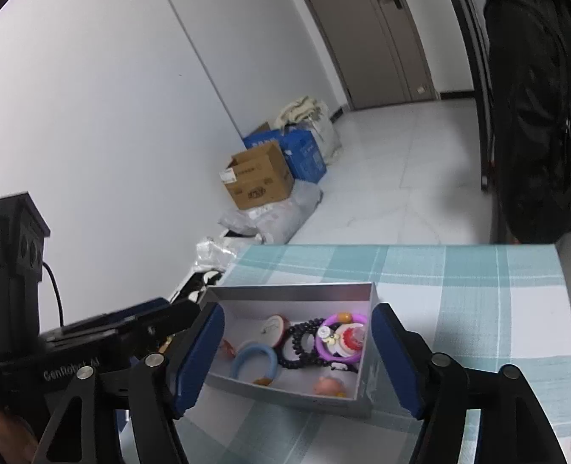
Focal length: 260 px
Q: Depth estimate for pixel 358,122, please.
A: about 1975 mm
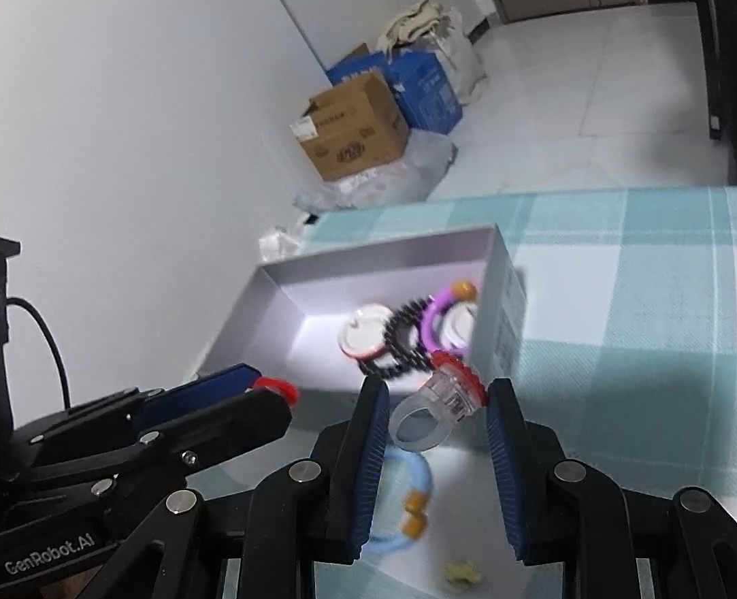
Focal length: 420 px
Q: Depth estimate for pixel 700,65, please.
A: about 905 mm
